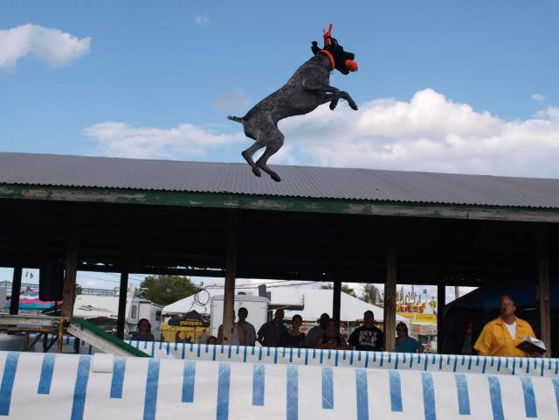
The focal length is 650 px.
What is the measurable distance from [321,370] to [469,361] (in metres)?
2.23

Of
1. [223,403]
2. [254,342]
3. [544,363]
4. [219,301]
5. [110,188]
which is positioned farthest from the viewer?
[219,301]

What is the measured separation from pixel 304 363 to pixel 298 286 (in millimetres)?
27086

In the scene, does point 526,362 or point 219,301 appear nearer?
point 526,362

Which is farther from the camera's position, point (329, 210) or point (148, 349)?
point (329, 210)

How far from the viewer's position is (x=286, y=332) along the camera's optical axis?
11352mm

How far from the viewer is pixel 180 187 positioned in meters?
8.45

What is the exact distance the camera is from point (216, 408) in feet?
15.1

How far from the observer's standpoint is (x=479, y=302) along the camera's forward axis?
500 inches

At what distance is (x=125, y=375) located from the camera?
4.60 metres

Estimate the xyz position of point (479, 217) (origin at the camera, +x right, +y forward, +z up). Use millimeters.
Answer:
(2558, 8266, -95)

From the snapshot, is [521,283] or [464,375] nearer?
[464,375]

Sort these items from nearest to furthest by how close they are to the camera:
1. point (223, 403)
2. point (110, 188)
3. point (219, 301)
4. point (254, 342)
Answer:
point (223, 403) < point (110, 188) < point (254, 342) < point (219, 301)

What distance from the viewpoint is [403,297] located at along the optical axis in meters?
79.4

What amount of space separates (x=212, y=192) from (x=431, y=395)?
4167 millimetres

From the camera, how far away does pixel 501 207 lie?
8289 mm

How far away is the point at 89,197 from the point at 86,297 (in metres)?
31.8

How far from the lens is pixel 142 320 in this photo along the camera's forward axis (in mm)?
11328

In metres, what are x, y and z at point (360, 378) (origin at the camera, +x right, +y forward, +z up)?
(0.59, 4.75, -1.23)

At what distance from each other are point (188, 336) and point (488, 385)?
88.7 feet

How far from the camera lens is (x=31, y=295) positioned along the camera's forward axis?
5206 centimetres

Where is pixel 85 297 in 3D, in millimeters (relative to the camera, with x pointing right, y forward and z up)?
(-11419, 38062, -5106)

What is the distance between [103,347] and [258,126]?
2456 millimetres
